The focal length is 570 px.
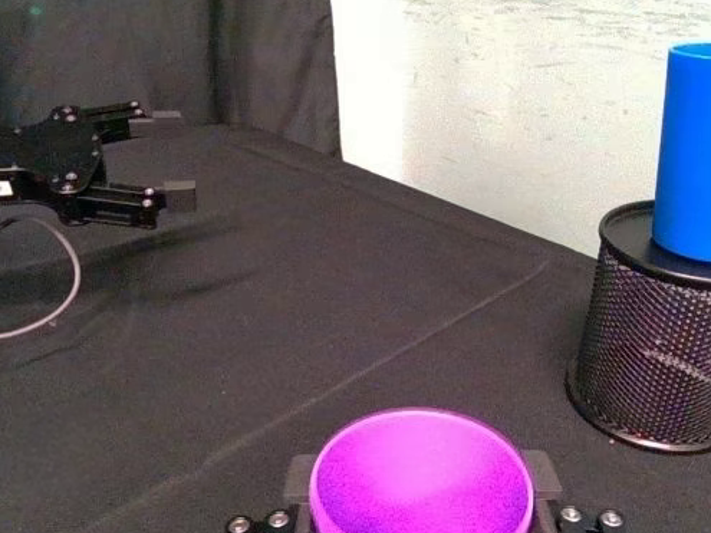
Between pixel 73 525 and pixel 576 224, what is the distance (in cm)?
70.2

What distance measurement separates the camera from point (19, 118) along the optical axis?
72.5cm

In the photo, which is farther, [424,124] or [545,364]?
[424,124]

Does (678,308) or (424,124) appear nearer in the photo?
(678,308)

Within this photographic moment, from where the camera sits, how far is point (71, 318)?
15.65 inches

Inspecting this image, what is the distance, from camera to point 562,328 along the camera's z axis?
0.363 meters

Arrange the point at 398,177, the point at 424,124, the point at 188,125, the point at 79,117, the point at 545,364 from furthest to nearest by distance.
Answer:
the point at 398,177 > the point at 424,124 > the point at 188,125 > the point at 79,117 > the point at 545,364

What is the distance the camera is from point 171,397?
0.320m

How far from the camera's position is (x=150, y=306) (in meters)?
0.407

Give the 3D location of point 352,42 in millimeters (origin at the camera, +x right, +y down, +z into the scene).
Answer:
(-4, -414, 1062)

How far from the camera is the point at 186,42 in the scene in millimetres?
795

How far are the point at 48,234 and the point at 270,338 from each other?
28.0 cm

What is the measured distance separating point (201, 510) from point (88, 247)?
32.0 centimetres

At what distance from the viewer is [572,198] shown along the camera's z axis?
767mm

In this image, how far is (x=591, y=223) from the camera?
75.3 centimetres

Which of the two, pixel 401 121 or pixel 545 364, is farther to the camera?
pixel 401 121

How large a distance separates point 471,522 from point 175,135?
29.75 inches

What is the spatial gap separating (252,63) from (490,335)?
26.56 inches

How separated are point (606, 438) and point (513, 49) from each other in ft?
2.073

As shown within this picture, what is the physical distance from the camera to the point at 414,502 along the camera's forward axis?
0.164 m

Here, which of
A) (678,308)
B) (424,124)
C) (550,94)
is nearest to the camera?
(678,308)

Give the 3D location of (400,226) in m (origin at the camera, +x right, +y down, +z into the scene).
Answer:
(0.041, -0.036, 0.514)

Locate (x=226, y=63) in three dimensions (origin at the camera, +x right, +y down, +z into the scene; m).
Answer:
(-0.193, -0.303, 0.866)
